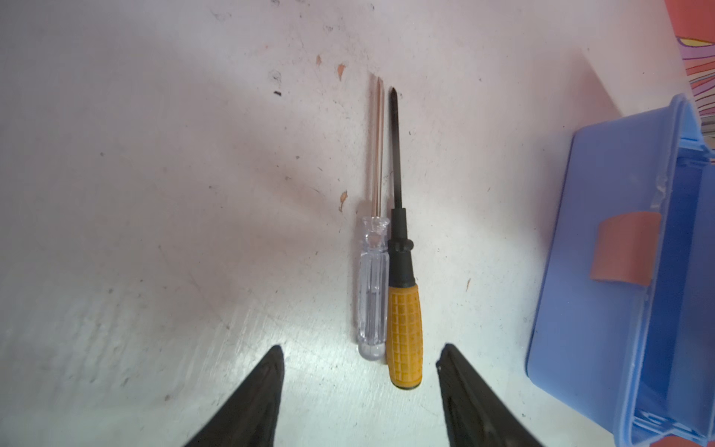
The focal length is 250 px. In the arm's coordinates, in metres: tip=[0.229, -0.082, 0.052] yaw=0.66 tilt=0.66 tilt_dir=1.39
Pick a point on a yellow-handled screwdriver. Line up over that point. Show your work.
Yellow-handled screwdriver: at (403, 345)
Going straight down, the gripper lands at: (314, 318)
Gap right in the picture ≈ 0.044 m
Gap up in the picture ≈ -0.017 m
Picture right, in the arm's axes = (cos(yaw), sin(yaw)) = (cos(0.66), sin(0.66)) = (0.790, 0.613)
Picture up, in the arm's axes = (-sin(yaw), cos(yaw)) = (-0.613, 0.790)
Move = gap right × picture right + gap up × picture up = 0.044 × (0.790, 0.613) + (-0.017) × (-0.613, 0.790) = (0.045, 0.014) m
Goal = tip + move = (0.229, -0.082) + (0.045, 0.014) = (0.274, -0.068) m
Length of the move = √(0.045² + 0.014²) = 0.047 m
Lined up before moving (within 0.02 m)? 0.047 ≥ 0.02, so no
